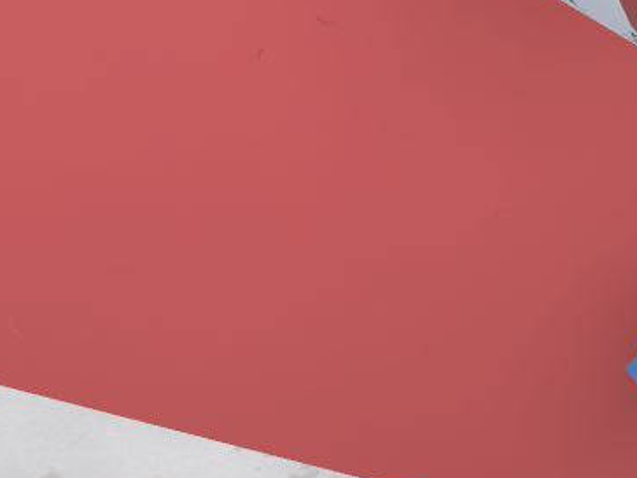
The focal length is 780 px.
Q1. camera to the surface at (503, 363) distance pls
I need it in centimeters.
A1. 16.7

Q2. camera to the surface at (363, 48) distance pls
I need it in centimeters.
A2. 12.1

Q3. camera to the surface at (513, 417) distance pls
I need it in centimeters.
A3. 17.8

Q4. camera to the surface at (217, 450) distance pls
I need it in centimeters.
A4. 16.4

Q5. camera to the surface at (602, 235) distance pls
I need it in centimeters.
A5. 15.4

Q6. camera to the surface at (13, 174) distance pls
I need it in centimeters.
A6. 11.9

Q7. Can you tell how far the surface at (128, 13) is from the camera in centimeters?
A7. 11.0

